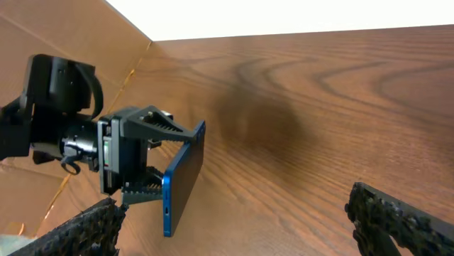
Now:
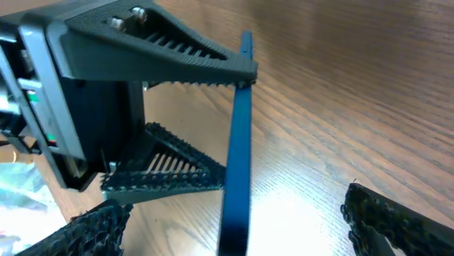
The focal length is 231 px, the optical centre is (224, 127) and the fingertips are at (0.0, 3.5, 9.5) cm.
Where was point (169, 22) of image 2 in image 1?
[162, 117]
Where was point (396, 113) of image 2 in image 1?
[321, 177]
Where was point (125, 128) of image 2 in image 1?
[136, 166]
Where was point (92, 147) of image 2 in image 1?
[122, 169]
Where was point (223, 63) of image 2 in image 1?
[181, 133]
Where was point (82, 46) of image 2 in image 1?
[130, 126]
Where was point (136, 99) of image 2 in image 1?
[143, 152]
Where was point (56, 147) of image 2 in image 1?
[107, 167]
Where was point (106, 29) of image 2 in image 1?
[138, 120]
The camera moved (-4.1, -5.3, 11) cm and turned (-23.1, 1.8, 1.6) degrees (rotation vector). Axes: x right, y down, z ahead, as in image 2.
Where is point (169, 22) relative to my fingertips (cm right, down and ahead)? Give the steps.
Same point in image 1: (162, 117)
Lens distortion: small, but the parallax is too slight for a reliable depth
Depth ≈ 12.1 cm
Right of the camera = (x - centre x) · depth / focal length = (169 - 224) · 12.1 / 231 = -2.9 cm
Down from the camera = (y - centre y) · depth / focal length = (22 - 127) · 12.1 / 231 = -5.5 cm
Offset = (right, down, depth) - fingertips = (-2.9, -5.5, 12.1) - (0.0, 3.5, 9.5) = (-2.9, -9.0, 2.6) cm
Would closing now pinch that exact spot? no
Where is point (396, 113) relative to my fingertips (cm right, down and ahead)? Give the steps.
Same point in image 1: (321, 177)
Lens distortion: small
Corrected for the turn = (321, 177) rotated by (23.1, -1.8, -1.6) degrees = (312, 80)
Disparity in x = 312 - 396 = -84 px
Pixels from centre = 312 - 224 = 88 px
Depth = (focal length · move right - pixels from centre · move ahead) / disparity = (231 · (-4.1) - 88 · 11) / (-84) = (-947.1 - 968) / (-84) = -1915.1 / (-84) = 22.8 cm
Right of the camera ≈ 17.2 cm
Down from the camera ≈ -1.4 cm
Offset = (right, down, depth) - fingertips = (17.2, -1.4, 22.8) - (0.0, 3.5, 9.5) = (17.2, -4.9, 13.3) cm
Would closing now pinch that exact spot? no
